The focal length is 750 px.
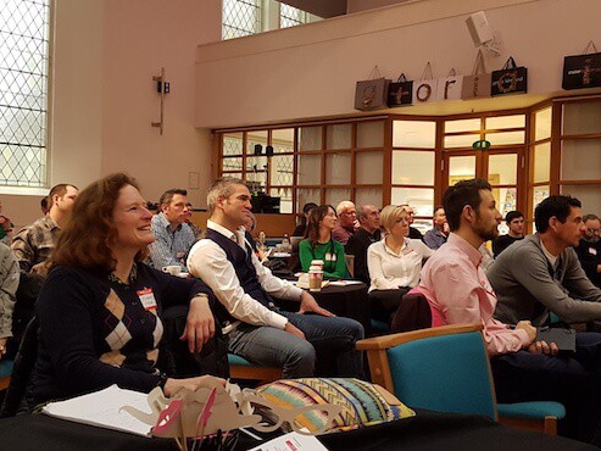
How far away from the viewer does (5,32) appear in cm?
1112

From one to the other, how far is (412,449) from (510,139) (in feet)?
31.2

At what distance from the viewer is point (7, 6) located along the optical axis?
11135mm

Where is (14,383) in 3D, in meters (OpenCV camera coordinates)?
(-0.80, 0.44, 2.09)

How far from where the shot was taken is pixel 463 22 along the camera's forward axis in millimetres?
9694

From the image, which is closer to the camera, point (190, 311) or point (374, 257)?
point (190, 311)

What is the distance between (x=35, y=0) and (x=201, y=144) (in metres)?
3.47

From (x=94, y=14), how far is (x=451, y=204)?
9.73 metres

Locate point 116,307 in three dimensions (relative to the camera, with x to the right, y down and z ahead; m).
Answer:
(-0.54, 0.24, 2.18)

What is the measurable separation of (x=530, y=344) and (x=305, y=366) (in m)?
1.02

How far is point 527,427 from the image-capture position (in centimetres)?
268

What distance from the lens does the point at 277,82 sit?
1178 centimetres

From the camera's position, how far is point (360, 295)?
15.9 feet

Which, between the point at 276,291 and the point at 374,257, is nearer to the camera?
the point at 276,291

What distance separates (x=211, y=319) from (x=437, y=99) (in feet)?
25.8

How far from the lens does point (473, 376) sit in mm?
2057

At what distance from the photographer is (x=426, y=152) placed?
10938mm

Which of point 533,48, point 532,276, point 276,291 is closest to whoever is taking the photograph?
point 532,276

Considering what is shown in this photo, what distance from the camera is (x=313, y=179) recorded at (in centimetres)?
1185

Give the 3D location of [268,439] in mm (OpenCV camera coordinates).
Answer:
(-55, 372, 1299)

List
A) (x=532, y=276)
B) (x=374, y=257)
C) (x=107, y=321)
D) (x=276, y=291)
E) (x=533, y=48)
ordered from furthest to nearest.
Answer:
(x=533, y=48) > (x=374, y=257) > (x=276, y=291) > (x=532, y=276) > (x=107, y=321)

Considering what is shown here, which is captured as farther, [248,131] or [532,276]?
[248,131]

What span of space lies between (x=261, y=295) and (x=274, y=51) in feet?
28.1
